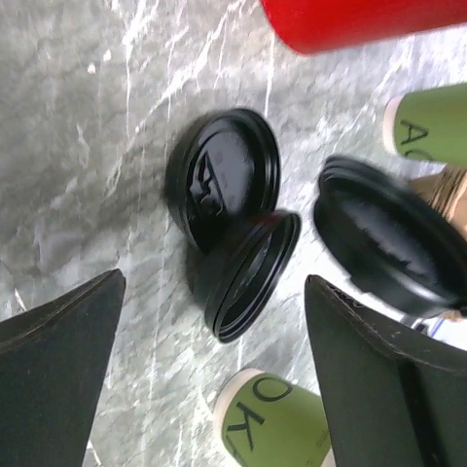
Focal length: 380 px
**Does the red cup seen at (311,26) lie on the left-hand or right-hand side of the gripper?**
Right

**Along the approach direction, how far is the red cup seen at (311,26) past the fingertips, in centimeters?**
Approximately 17.6 cm

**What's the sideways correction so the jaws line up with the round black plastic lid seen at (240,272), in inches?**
Right 0.5 in

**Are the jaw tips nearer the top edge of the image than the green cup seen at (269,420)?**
Yep

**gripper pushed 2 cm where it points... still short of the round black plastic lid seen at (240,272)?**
Yep

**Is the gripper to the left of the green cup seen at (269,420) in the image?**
Yep

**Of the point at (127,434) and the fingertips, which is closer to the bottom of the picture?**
The point at (127,434)

